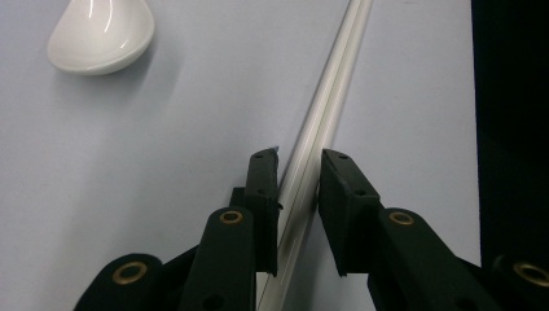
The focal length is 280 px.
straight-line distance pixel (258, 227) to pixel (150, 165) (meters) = 0.07
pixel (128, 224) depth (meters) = 0.11
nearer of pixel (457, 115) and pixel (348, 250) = pixel (348, 250)
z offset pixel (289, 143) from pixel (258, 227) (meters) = 0.05
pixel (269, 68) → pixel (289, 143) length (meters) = 0.04
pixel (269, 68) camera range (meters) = 0.13
